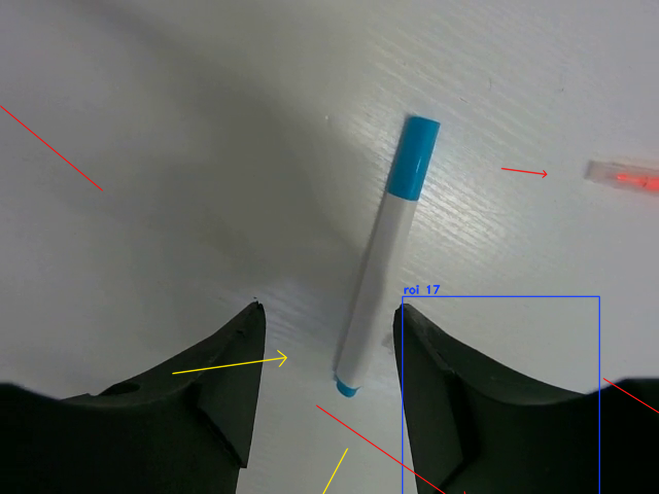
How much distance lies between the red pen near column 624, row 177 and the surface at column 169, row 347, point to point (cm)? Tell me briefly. Best guess: 20.6 centimeters.
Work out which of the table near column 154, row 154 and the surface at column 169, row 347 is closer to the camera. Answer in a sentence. I'd say the table near column 154, row 154.
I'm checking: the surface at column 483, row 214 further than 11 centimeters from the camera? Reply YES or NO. YES
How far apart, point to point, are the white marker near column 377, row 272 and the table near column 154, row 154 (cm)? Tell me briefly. Best guess: 9.9 centimeters.
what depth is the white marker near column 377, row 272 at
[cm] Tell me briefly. Roughly 17.2 centimeters.
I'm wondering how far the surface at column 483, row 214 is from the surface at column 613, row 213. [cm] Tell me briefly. Close to 5.7 centimeters.
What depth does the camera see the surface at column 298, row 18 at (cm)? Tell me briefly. 14.1 centimeters or so.
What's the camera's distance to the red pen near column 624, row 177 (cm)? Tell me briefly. Roughly 16.6 centimeters from the viewpoint.
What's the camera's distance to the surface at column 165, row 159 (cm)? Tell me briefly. Looks like 15.3 centimeters.
